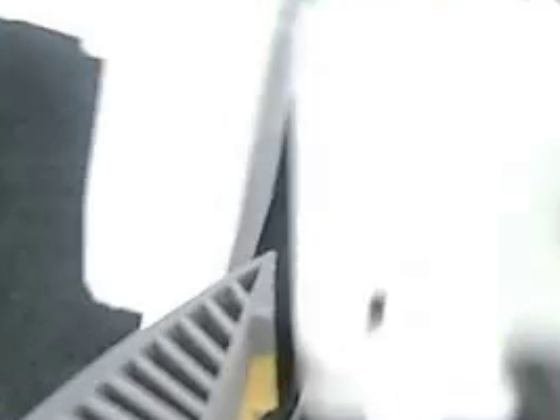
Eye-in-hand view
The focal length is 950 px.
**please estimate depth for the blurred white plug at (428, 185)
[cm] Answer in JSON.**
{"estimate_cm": 10.3}

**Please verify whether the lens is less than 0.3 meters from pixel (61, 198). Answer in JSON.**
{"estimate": true}

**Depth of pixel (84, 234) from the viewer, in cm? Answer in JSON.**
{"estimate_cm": 15.3}

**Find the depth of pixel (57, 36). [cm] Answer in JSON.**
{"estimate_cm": 14.5}

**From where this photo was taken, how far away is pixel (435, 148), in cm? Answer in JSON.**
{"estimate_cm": 10.2}

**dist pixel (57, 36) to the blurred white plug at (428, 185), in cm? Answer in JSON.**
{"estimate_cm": 6.9}

